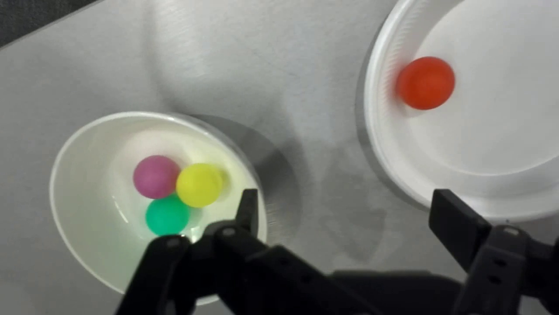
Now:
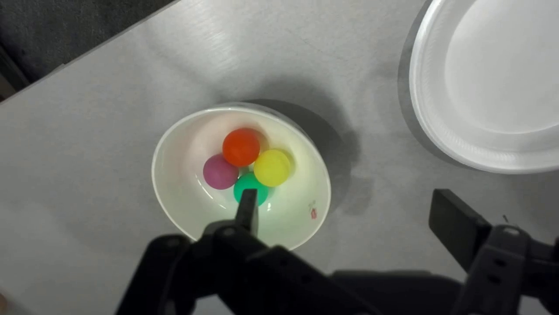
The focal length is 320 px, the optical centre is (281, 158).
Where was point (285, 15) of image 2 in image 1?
[232, 20]
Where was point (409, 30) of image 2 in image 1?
[368, 49]
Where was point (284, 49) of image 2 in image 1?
[230, 58]
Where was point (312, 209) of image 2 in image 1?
hidden
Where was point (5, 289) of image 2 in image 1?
out of view
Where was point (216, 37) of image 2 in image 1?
[154, 38]
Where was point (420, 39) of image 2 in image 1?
[378, 56]
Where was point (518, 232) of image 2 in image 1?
on the gripper
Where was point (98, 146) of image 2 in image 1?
[8, 157]
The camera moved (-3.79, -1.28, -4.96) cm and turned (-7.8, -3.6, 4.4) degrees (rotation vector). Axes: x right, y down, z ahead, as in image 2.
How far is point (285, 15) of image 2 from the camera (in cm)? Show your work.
Match in image 1: (232, 20)
Lens distortion: small
Corrected for the turn = (232, 20) rotated by (7.8, 3.6, -4.4) degrees = (237, -30)
Parallax in x = 237 − 285 = -48 px
Pixels from centre = 237 − 281 = -44 px
Depth = (focal length × move right − pixels from centre × move ahead) ÷ parallax = (320 × (-3.79) − (-44) × (-4.96)) ÷ (-48) = (-1212.8 − 218.24) ÷ (-48) = -1431.04 ÷ (-48) = 29.8 cm
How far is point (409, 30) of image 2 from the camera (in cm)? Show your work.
Match in image 1: (368, 49)
Lens distortion: small
Corrected for the turn = (368, 49) rotated by (7.8, 3.6, -4.4) degrees = (385, -13)
Parallax in y = -13 − 30 = -43 px
Pixels from centre = -13 − 158 = -171 px
Depth = (focal length × move down − pixels from centre × move ahead) ÷ parallax = (320 × (-1.28) − (-171) × (-4.96)) ÷ (-43) = (-409.6 − 848.16) ÷ (-43) = -1257.76 ÷ (-43) = 29.3 cm
